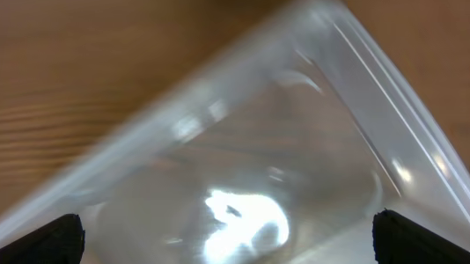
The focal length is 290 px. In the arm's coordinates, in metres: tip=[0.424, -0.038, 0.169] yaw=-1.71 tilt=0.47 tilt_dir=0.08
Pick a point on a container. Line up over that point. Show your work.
Container: pixel (231, 190)
Going straight down, the gripper lands at: (256, 159)
Offset right in the image ~ -0.024 m
Offset up in the image ~ -0.032 m
Image right, in the arm's axes = (cos(yaw), sin(yaw)) = (cos(-1.71), sin(-1.71)) = (-0.139, -0.990)
Image up, in the arm's axes = (-sin(yaw), cos(yaw)) = (0.990, -0.139)
Move = offset right * image right + offset up * image up = -0.024 * (-0.139, -0.990) + (-0.032) * (0.990, -0.139) = (-0.028, 0.028) m
Goal = tip + move = (0.424, -0.038) + (-0.028, 0.028) = (0.396, -0.010) m
Length of the move = sqrt((-0.028)**2 + 0.028**2) = 0.040 m
Already lined up (within 0.02 m)? 0.040 >= 0.02, so no
